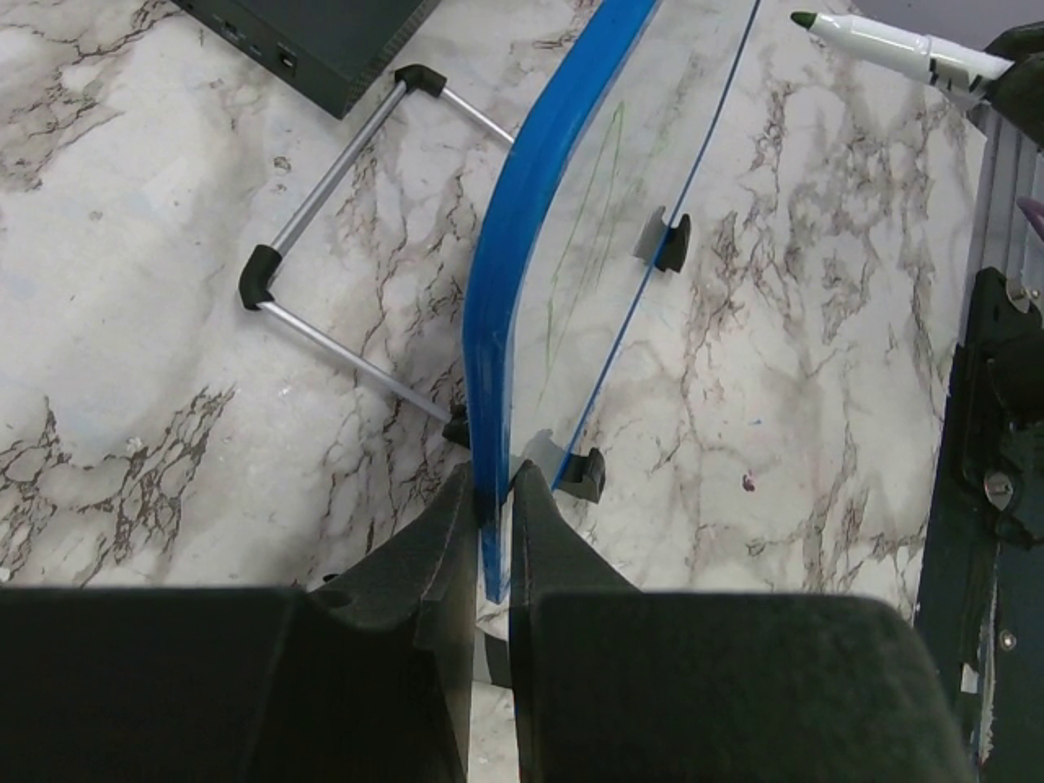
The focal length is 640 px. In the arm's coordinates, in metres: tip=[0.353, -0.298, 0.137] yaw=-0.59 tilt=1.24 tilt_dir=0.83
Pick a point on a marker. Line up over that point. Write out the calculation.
Marker: pixel (940, 64)
Going straight down, the gripper lands at: (386, 538)
Gap right in the image ≈ 0.088 m
Gap up in the image ≈ 0.097 m
Image right, in the arm's axes = (cos(yaw), sin(yaw)) = (cos(-0.59), sin(-0.59)) = (0.831, -0.556)
Image up, in the arm's axes = (-sin(yaw), cos(yaw)) = (0.556, 0.831)
Move = gap right × image right + gap up × image up = 0.088 × (0.831, -0.556) + 0.097 × (0.556, 0.831) = (0.127, 0.032) m
Target = tip + move = (0.353, -0.298) + (0.127, 0.032) = (0.480, -0.266) m
Length of the move = √(0.127² + 0.032²) = 0.131 m
Lined up before the move (within 0.02 m)? 0.131 ≥ 0.02, so no
